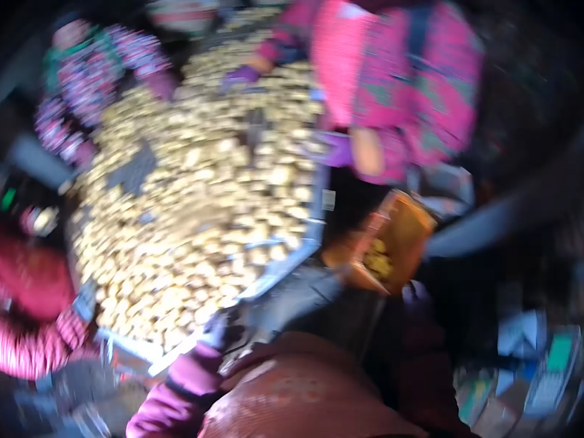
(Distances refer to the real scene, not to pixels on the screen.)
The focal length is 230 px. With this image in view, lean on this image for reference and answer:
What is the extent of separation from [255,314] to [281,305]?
0.156m

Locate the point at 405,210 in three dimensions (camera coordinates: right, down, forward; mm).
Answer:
(397, -33, 715)

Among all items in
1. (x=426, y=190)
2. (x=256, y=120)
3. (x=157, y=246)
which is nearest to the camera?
(x=157, y=246)

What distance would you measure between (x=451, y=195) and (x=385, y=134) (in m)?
0.631

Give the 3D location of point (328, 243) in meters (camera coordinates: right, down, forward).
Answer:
(0.195, 0.127, 1.185)

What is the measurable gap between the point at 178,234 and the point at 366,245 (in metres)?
0.547

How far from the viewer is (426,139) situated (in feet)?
1.237

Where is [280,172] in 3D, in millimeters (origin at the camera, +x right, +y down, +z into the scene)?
(-28, -113, 537)

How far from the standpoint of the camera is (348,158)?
45.1 centimetres

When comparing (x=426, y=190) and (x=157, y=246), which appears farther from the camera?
(x=426, y=190)

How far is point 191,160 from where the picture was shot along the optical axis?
553 millimetres

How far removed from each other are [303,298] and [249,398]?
100.3 centimetres

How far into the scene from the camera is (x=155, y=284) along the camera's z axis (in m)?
0.498

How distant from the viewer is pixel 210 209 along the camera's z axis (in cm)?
53.2

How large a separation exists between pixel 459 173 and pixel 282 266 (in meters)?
0.830

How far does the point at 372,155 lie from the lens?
1.395 ft

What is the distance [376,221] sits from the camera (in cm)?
66.4

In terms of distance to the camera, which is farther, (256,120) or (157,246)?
(256,120)

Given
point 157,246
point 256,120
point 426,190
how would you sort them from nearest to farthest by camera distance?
point 157,246 < point 256,120 < point 426,190

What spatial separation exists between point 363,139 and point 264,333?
1098mm

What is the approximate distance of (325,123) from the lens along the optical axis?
22.52 inches

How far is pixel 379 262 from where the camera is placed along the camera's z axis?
0.953 m
